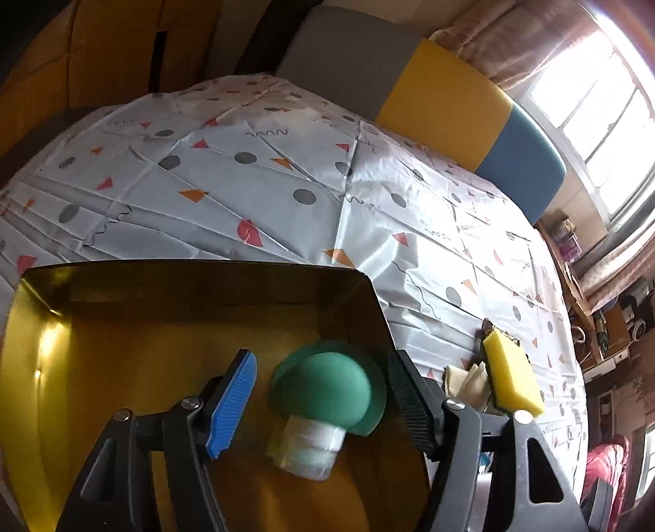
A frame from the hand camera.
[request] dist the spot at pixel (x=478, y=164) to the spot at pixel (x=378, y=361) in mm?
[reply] 837mm
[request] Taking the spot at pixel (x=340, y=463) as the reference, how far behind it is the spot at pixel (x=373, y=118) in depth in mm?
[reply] 507mm
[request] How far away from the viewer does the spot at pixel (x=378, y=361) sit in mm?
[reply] 162mm
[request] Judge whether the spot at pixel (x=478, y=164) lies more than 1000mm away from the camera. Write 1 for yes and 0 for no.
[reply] 0
